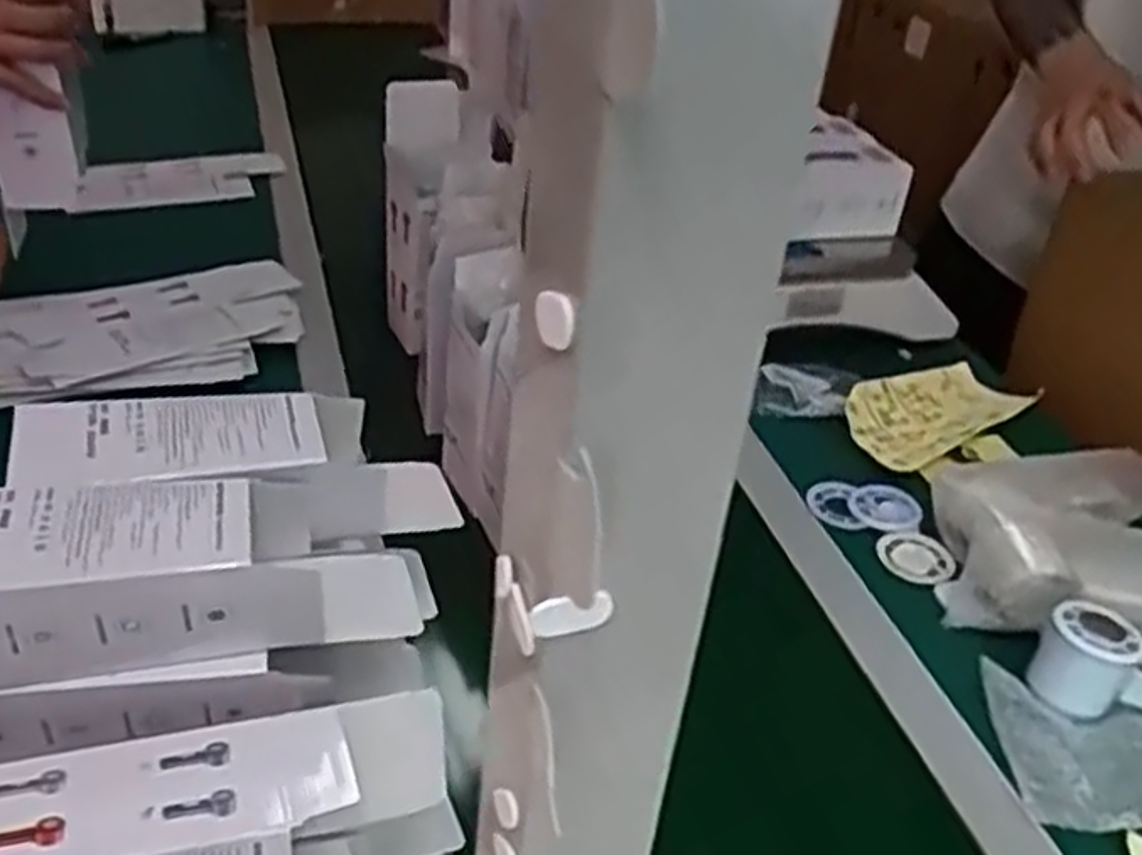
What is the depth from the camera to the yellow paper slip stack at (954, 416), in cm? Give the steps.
Edge pixels: (849, 432), (1041, 395)
Physical size across the line of sight ≈ 18.0 cm
Size in the image = √((1041 - 849)² + (432 - 395)²) = 196 px
Focal length ≈ 1110 px
Depth = focal length × physical size / size in the image = 1110 × 18.0 / 196 = 101.9 cm
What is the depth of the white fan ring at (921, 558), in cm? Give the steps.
Edge pixels: (878, 539), (953, 577)
Physical size across the line of sight ≈ 6.6 cm
Size in the image = √((953 - 878)² + (577 - 539)²) = 84 px
Depth = focal length × physical size / size in the image = 1110 × 6.6 / 84 = 87.2 cm
